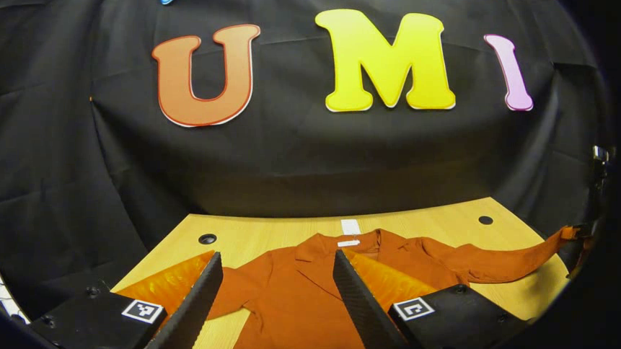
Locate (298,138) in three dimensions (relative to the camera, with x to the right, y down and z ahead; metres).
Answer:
(-0.028, -0.097, 0.534)

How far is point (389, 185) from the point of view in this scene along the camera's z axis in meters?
0.605

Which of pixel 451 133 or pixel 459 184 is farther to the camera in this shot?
pixel 459 184

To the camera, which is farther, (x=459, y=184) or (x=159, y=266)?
(x=459, y=184)

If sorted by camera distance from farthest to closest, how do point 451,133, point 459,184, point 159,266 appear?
1. point 459,184
2. point 451,133
3. point 159,266

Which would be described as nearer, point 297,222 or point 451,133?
point 451,133

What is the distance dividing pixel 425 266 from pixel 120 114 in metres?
0.922

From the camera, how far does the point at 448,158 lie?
0.551 metres

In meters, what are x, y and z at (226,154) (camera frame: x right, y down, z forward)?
(-0.210, -0.056, 0.551)

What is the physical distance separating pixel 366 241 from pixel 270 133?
14.66 inches

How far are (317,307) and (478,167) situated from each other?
62.4 centimetres

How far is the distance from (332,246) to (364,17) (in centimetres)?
62.2

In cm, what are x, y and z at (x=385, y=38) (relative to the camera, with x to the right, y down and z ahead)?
(19.3, -36.1, 44.2)

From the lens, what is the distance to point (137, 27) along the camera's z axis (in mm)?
417

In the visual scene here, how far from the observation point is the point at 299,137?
533 millimetres

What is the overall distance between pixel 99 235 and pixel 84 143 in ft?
1.157

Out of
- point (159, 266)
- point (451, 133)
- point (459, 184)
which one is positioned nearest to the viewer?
point (159, 266)

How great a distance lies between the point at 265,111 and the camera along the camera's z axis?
511 mm

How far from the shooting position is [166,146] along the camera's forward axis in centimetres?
54.3

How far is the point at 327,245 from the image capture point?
0.511 metres

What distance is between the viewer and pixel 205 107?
1.664ft

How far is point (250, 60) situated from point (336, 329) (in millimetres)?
640

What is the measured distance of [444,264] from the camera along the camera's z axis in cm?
38.9
